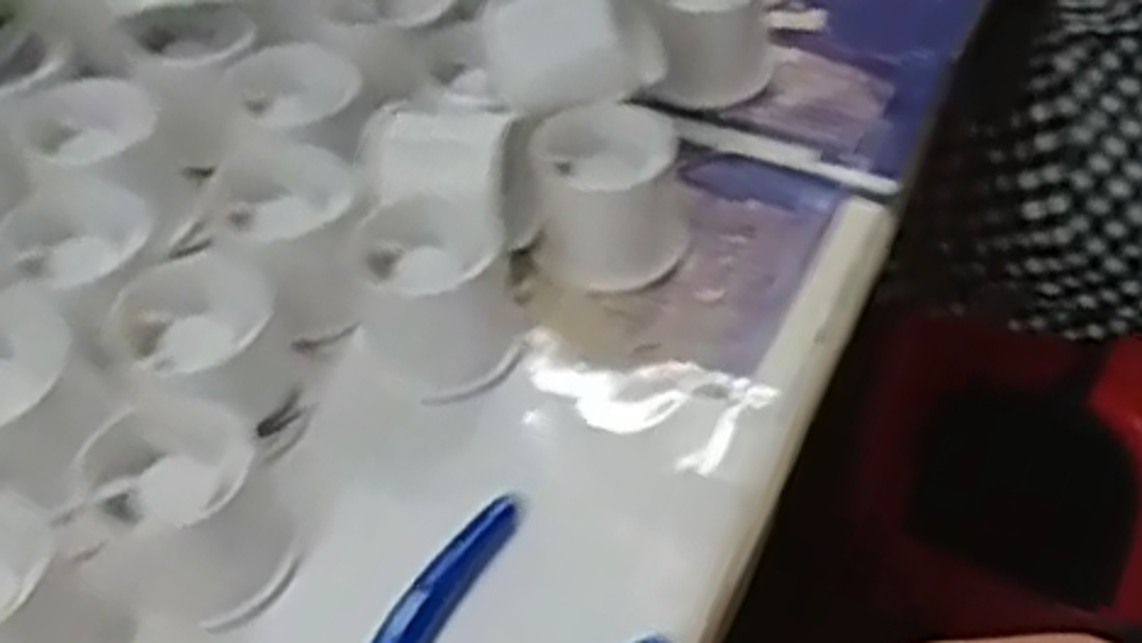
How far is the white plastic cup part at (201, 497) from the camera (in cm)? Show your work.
Opposite edges: (129, 404), (248, 618)
Physical size ≈ 7.5 cm
Apparent size = √((248 - 129)² + (618 - 404)²) = 245 px
Focal length ≈ 1390 px
Distance = focal length × physical size / apparent size = 1390 × 7.5 / 245 = 42.6 cm
